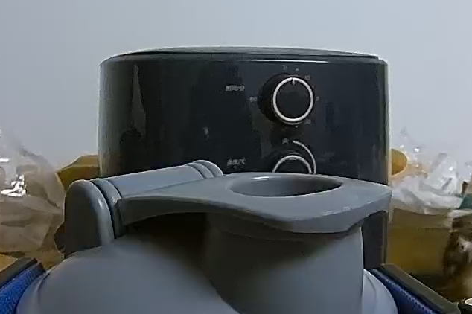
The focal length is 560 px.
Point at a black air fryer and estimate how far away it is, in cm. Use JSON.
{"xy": [243, 114], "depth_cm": 40.1}
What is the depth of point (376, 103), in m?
0.462
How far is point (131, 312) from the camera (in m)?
0.100
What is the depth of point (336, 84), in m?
0.426
